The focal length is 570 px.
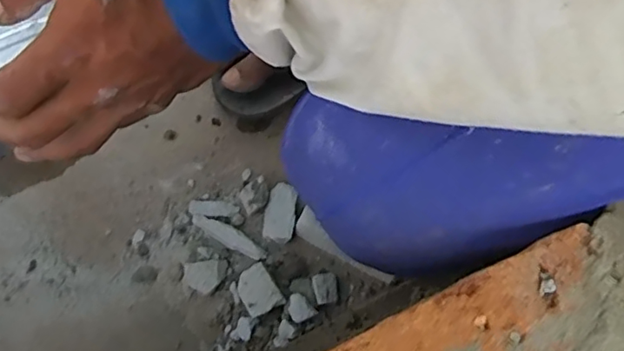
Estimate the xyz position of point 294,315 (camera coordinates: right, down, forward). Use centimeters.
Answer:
(-1.5, 11.6, 47.4)

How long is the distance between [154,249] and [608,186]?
38.5 centimetres

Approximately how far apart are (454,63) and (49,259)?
1.424ft

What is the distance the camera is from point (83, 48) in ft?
0.93

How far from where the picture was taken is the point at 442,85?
21.5cm

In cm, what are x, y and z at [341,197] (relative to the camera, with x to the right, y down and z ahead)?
(1.5, 1.1, 28.0)

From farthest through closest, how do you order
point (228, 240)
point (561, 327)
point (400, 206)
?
point (228, 240) > point (400, 206) > point (561, 327)

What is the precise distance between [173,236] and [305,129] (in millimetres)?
268

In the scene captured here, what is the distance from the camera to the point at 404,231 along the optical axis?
10.93 inches

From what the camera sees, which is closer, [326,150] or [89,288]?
[326,150]

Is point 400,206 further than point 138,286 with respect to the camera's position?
No

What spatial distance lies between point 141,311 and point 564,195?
0.38 m

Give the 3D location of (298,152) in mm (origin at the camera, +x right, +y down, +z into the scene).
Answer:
(-7, -12, 295)

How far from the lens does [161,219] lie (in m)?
0.53

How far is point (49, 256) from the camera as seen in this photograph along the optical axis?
51.3cm

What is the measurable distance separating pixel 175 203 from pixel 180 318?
0.10 metres

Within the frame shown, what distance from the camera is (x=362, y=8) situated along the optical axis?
23.3 centimetres

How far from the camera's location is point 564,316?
23.6 centimetres

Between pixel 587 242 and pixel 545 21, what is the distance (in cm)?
11.4

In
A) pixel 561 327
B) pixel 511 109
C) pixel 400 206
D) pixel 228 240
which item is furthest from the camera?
pixel 228 240

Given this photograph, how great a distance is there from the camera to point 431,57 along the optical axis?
0.702 feet

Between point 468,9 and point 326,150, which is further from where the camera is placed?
point 326,150

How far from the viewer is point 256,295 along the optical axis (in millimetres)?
475
